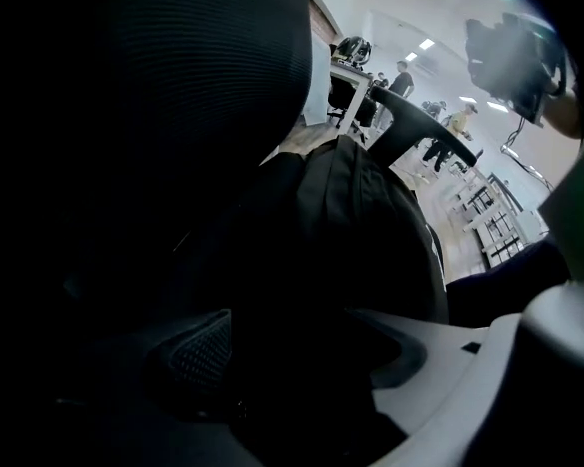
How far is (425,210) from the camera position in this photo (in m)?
1.38

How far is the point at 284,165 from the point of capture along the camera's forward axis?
246mm

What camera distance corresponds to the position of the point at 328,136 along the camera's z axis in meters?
1.58

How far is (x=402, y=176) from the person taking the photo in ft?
5.33

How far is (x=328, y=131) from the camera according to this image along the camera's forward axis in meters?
1.69

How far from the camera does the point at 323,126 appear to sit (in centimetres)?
176.6

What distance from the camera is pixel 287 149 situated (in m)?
1.17
